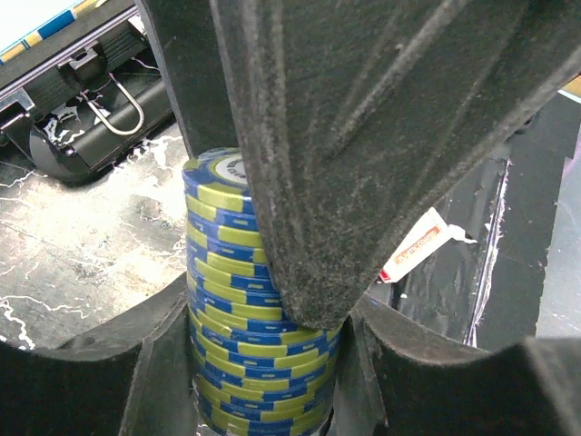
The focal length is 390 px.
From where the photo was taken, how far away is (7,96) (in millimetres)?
239

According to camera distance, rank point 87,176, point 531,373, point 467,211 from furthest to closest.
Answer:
point 467,211 → point 87,176 → point 531,373

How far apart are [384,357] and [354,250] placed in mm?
20

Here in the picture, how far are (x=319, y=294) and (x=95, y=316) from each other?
0.248 metres

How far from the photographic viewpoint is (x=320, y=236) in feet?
0.209

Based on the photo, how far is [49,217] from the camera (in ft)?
0.905

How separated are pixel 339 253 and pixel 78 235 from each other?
0.266 metres

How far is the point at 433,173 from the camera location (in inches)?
2.59

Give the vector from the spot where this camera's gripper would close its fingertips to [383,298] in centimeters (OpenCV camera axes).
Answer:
(8.3, 4.5, 16.6)

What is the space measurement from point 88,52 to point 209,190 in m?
0.243

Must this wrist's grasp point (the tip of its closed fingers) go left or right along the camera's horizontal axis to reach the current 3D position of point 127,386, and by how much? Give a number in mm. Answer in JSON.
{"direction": "left", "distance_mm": 16}

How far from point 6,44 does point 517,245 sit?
415 millimetres

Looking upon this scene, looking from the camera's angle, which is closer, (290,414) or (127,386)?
(127,386)

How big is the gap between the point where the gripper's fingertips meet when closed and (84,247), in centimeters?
18.9

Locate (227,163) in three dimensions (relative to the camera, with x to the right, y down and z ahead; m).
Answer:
(-0.014, -0.012, 0.087)

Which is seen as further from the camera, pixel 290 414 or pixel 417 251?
pixel 417 251

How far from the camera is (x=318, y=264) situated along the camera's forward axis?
0.066 meters

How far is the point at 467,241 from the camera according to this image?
0.343 metres

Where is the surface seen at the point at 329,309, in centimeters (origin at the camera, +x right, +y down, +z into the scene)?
(0.7, 1.7, 7.5)

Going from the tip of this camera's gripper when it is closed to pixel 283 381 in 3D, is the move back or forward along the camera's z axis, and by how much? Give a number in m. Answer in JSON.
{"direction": "back", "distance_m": 0.059}

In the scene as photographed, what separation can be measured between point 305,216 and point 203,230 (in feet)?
0.087

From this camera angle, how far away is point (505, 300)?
1.096ft

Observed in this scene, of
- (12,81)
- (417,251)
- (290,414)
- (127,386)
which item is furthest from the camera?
(417,251)

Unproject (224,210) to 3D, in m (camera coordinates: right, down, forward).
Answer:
(-0.012, -0.001, 0.073)

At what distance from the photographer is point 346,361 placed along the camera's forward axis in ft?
0.332

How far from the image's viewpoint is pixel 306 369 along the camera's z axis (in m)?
0.092

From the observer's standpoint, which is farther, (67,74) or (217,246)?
(67,74)
